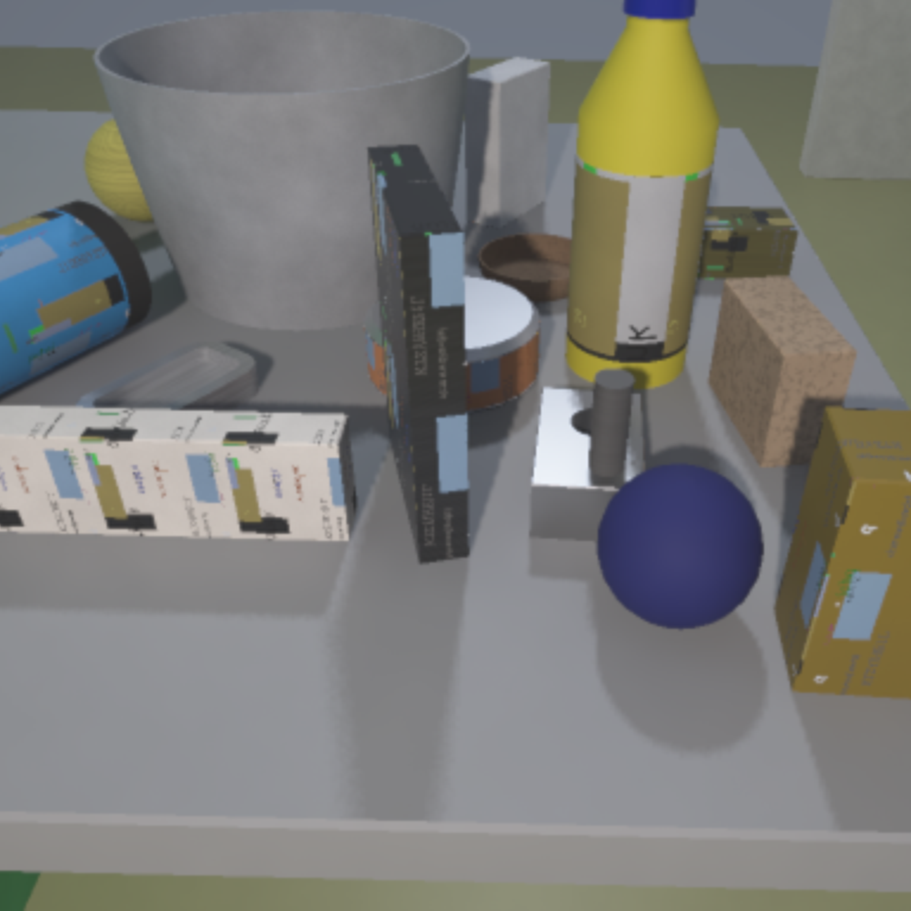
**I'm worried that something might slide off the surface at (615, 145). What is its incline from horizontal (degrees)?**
90°

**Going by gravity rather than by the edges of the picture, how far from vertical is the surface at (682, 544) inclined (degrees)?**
42°

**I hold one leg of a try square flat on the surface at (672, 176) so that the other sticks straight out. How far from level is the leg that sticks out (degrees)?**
0°

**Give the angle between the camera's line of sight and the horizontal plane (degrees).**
36°

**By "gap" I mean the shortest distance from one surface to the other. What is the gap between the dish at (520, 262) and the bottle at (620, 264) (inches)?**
1.4 in

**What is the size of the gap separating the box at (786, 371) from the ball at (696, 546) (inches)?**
2.7 in

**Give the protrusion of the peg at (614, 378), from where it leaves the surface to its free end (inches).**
1.6 in

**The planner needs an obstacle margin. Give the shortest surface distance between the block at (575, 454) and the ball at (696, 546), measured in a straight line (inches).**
0.2 in

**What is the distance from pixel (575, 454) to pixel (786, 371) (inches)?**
3.7 in

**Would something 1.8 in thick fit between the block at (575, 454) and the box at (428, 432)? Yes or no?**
No

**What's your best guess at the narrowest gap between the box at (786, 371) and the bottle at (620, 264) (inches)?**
0.6 in

